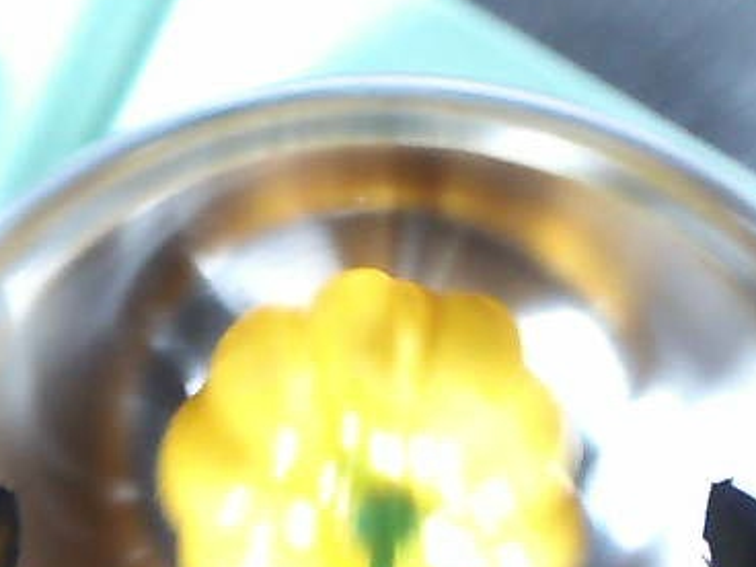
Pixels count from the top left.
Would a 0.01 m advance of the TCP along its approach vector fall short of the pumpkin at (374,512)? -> yes
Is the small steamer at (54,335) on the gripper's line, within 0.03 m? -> no
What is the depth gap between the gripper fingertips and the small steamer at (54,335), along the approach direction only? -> about 0.058 m
